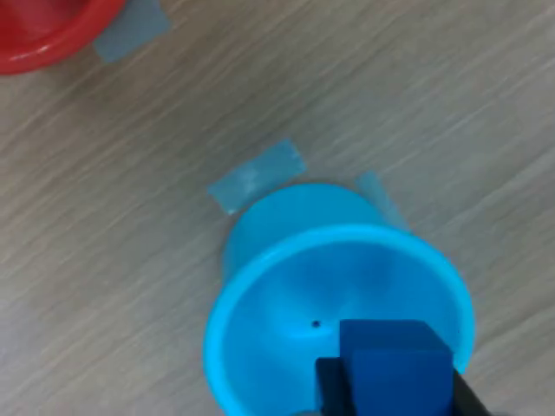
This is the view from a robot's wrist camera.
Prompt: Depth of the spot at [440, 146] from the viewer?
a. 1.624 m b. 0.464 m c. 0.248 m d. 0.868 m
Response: c

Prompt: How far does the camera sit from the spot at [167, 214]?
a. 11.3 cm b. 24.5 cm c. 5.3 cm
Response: b

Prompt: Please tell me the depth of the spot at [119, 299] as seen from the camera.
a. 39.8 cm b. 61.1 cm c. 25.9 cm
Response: c

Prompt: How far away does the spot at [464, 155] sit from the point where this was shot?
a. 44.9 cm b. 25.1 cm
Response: b

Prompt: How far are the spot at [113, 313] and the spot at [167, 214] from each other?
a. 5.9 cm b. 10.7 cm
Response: a

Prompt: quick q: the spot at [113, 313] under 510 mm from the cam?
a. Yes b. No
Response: a

